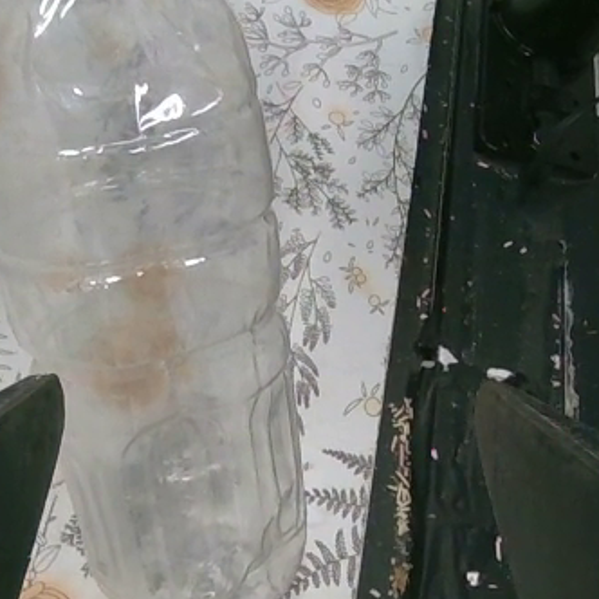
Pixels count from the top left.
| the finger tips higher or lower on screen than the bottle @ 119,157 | Lower. |
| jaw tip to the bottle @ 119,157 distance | 5.7 cm. |
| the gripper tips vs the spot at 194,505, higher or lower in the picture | Higher. |
